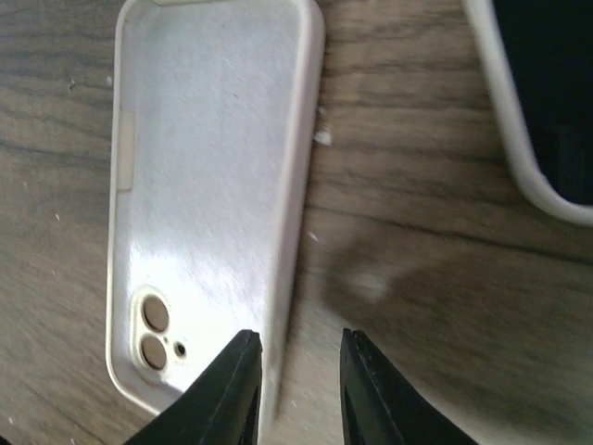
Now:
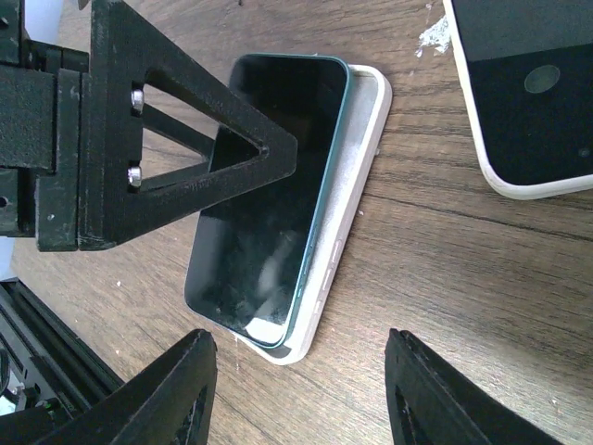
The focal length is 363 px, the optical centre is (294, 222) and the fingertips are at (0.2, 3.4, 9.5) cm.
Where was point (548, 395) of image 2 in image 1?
out of view
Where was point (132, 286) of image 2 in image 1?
[11, 336]
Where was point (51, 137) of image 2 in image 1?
out of view
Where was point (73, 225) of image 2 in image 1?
out of view
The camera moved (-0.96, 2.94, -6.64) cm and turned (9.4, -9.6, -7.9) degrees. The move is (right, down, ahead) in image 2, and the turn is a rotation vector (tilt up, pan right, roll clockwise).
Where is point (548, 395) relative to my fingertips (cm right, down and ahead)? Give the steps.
In image 1: out of view, so can't triangulate
Estimated depth ≈ 12.4 cm
Right of the camera ≈ 8.8 cm
Down from the camera ≈ 6.0 cm
Offset = (right, down, depth) − fingertips = (8.8, 6.0, 12.4) − (0.2, 3.4, 9.5) = (8.6, 2.6, 2.9) cm
Would the fingertips close on that exact spot? no
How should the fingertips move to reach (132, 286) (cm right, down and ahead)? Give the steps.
In image 1: (11, 336)
Lens distortion: small
With the camera's turn undone = (11, 336) rotated by (-9.4, 9.6, 7.9) degrees = (71, 353)
Parallax in y = 353 − 286 = 67 px
Pixels from centre = 353 − 222 = 131 px
Depth = (focal length × move down − pixels from centre × move ahead) ÷ parallax = (363 × 2.94 − 131 × (-6.64)) ÷ 67 = (1067.22 − (-869.84)) ÷ 67 = 1937.06 ÷ 67 = 28.9 cm
Right of the camera = (x − centre x) × depth ÷ focal length = (132 − 294) × 28.9 ÷ 363 = -12.9 cm
Down from the camera = (y − centre y) × depth ÷ focal length = (286 − 222) × 28.9 ÷ 363 = 5.1 cm
Offset = (right, down, depth) − fingertips = (-12.9, 5.1, 28.9) − (0.2, 3.4, 9.5) = (-13.1, 1.7, 19.4) cm
Would the fingertips close on that exact spot? no
